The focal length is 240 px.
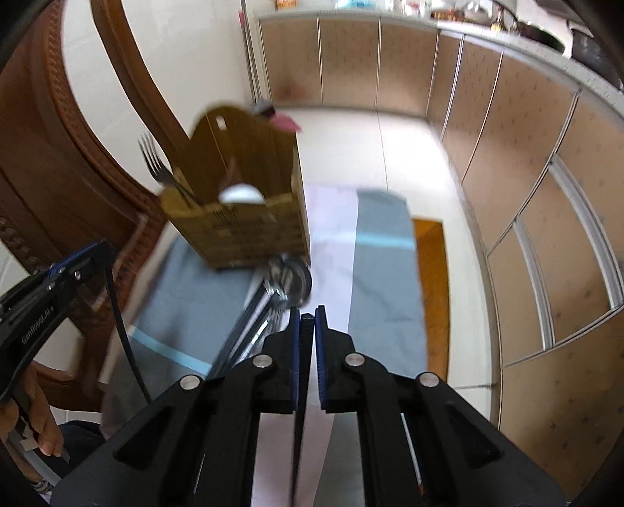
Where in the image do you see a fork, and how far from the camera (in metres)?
[156,164], 0.202 metres

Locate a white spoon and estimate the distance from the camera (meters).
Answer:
[239, 193], 0.190 meters

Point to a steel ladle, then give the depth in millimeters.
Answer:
(292, 278), 267 millimeters

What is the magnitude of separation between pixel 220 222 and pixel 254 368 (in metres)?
0.186

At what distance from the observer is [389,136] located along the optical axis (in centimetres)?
123.2

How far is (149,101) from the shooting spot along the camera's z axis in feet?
0.725

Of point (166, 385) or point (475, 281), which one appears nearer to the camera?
point (166, 385)

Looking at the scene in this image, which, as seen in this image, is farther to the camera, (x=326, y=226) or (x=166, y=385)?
(x=326, y=226)

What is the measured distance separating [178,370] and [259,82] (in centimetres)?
147.0

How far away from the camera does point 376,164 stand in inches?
42.72

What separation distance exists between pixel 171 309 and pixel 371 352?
0.862 ft

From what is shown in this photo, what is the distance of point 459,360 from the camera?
579 millimetres

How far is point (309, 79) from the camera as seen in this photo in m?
1.294

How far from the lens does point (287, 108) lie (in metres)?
1.524

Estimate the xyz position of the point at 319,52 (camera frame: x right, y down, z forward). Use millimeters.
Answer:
(64, -1272, 1110)

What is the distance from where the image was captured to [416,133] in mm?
1249

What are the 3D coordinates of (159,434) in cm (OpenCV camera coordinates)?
(-4.2, 5.0, 4.3)

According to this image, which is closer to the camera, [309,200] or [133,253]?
[133,253]

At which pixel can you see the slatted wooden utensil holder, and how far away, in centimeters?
[241, 230], 24.4 centimeters

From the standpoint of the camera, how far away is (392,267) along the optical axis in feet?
0.941

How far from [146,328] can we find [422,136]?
1.567 meters
